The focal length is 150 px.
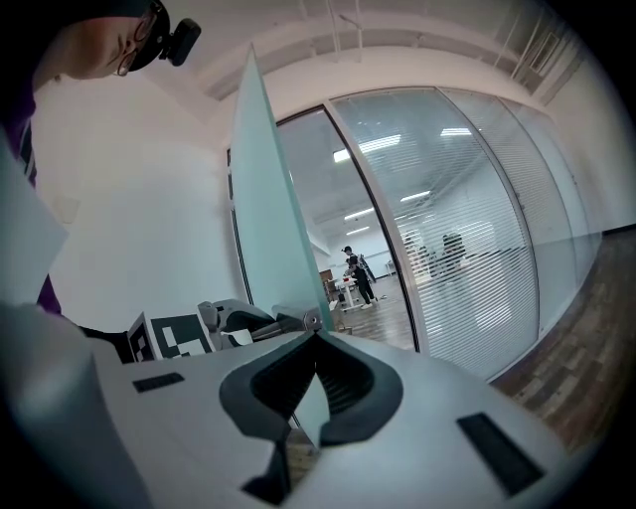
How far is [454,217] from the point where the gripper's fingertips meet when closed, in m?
1.003

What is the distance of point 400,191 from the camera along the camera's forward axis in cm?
74.8

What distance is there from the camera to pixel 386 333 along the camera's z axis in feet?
6.426

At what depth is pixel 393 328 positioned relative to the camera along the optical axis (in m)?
2.002

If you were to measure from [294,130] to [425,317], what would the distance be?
1.546m

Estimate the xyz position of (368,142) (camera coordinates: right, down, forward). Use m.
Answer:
(0.318, -0.719, 0.810)

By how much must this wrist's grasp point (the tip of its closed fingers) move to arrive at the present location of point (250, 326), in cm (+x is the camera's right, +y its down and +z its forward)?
(-11.1, 7.2, 12.7)

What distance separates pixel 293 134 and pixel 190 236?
1.018 metres

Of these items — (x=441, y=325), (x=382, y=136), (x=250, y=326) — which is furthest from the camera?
(x=382, y=136)

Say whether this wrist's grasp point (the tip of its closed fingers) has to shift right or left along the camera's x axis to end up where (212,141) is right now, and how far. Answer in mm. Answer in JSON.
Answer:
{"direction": "left", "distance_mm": 881}

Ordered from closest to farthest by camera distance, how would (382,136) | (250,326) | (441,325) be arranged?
(250,326)
(441,325)
(382,136)

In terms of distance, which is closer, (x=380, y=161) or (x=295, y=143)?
(x=380, y=161)

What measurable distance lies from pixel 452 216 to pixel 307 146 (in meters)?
1.056

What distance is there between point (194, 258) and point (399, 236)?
1.072 m

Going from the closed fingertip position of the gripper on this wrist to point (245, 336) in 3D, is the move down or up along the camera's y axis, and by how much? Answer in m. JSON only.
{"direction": "down", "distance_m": 0.455}

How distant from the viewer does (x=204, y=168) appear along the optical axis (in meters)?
0.821

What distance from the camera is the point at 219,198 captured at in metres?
0.933

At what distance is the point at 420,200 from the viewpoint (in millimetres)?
722

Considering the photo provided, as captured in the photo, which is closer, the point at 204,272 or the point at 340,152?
the point at 204,272

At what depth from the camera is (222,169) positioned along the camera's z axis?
99.5 centimetres

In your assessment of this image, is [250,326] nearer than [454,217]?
Yes

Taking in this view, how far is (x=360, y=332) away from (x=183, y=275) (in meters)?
2.482

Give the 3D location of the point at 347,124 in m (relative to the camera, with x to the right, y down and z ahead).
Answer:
(0.201, -0.910, 0.852)

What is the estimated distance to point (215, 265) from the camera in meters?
0.775

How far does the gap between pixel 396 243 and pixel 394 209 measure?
0.189 m

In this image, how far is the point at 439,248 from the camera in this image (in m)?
0.682

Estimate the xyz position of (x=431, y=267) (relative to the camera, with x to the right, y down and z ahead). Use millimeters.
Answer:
(596, 71, 682)
